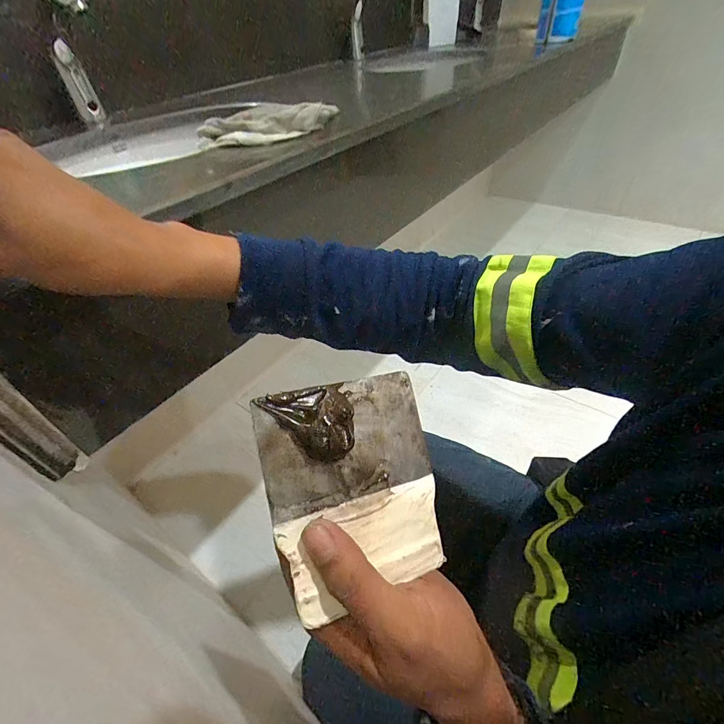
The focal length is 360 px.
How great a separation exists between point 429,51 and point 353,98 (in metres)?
0.380

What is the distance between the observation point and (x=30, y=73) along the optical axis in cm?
57.7

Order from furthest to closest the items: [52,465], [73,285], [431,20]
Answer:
[431,20] → [52,465] → [73,285]

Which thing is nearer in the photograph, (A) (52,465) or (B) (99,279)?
(B) (99,279)

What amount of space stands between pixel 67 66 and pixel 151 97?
0.152 meters

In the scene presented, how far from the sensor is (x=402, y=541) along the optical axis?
18.9cm

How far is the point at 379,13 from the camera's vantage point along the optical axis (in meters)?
1.062

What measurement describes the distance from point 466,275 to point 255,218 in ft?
0.821

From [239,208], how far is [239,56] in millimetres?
921

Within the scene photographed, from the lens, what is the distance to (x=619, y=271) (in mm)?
247

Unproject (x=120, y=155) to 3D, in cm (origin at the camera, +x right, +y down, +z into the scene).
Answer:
(-44.1, -37.8, 66.5)

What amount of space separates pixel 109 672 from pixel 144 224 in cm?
23.8

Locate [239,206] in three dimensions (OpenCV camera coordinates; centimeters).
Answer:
(-13.4, -16.9, 39.6)

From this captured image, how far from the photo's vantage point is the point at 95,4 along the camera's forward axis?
60.6cm

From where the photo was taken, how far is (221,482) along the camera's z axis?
1065 millimetres

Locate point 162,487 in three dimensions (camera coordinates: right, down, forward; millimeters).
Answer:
(-561, 354, 1023)

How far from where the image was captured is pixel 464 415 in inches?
42.49

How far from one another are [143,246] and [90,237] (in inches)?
1.03

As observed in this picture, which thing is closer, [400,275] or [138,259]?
[138,259]

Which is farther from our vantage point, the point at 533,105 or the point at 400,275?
the point at 533,105

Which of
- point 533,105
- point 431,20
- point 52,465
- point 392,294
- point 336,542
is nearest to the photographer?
point 336,542

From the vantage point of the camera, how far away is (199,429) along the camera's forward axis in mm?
1171

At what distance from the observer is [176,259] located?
23.2cm
